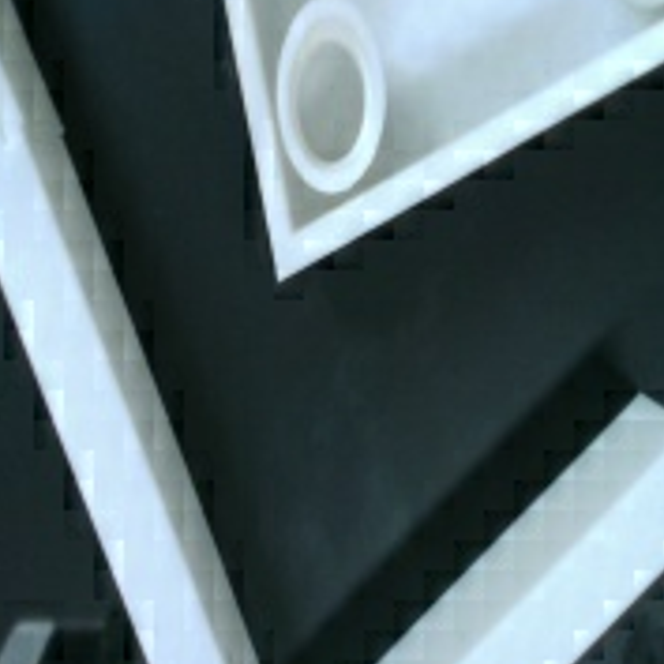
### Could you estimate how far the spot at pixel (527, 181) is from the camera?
Depth: 21.1 cm.

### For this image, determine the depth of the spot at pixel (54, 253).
About 18.0 cm from the camera.

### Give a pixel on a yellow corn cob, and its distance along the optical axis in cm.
The camera can't see the yellow corn cob from here.

